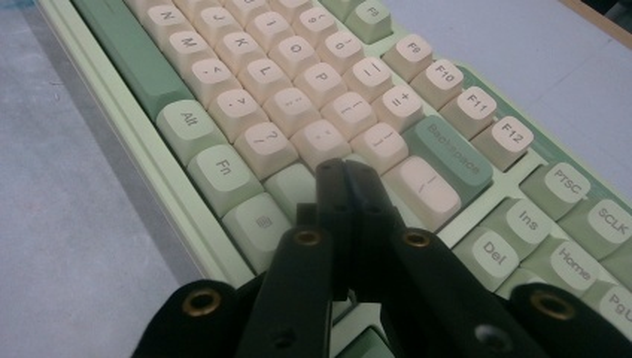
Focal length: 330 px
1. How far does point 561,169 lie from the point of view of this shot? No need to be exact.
It's 12 cm away.
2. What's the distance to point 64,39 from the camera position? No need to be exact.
13 cm, roughly.
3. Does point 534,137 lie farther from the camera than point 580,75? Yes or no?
No.
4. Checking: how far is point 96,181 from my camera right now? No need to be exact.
13 cm or so.
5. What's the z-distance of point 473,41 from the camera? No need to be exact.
I'd estimate 24 cm.
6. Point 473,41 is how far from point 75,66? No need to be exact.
It's about 25 cm.
